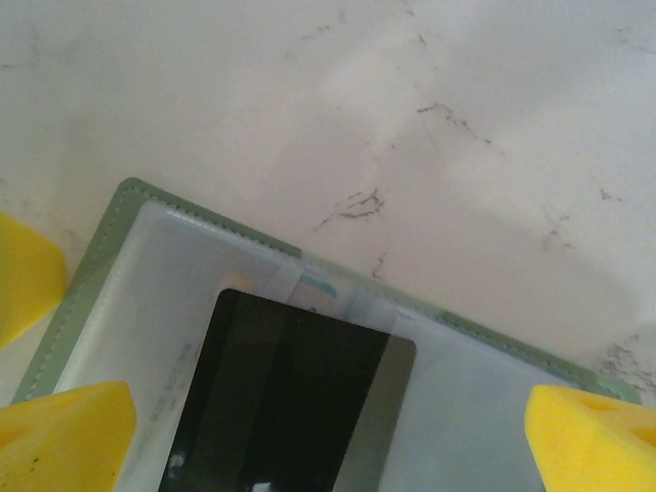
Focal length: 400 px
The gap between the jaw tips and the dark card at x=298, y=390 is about 0.020 metres.
